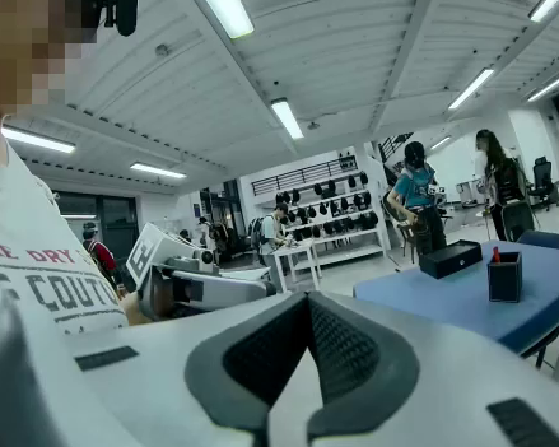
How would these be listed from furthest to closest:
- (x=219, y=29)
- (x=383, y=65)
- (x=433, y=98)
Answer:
(x=433, y=98)
(x=383, y=65)
(x=219, y=29)

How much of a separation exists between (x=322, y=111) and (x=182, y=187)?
3.573 metres

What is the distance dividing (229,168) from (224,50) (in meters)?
3.277

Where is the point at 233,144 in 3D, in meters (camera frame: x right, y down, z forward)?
(-0.872, -1.414, 3.332)

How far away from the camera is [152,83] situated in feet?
5.058

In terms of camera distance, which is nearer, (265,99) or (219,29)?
(219,29)

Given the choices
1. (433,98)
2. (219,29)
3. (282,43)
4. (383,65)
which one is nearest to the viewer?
(219,29)

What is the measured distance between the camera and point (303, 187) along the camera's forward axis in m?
3.736

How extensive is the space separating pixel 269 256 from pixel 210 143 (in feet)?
7.125

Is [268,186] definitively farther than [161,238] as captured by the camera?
Yes

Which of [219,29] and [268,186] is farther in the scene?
[268,186]

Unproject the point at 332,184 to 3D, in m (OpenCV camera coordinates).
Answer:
(1.034, -0.758, 3.575)

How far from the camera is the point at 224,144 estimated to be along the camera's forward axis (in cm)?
330.1

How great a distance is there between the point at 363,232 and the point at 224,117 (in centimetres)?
312.2

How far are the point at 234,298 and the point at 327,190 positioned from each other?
3.644 metres

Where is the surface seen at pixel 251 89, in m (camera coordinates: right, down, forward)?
(-0.344, -1.395, 1.753)

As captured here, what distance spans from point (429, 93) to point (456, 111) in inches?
62.73

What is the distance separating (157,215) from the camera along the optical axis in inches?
162.04

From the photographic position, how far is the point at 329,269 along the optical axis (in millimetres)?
3689

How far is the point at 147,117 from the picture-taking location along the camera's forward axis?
207.1 cm

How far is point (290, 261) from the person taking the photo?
3772 mm

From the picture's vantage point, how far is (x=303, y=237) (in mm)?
3784

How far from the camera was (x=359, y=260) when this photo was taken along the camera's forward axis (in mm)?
3683
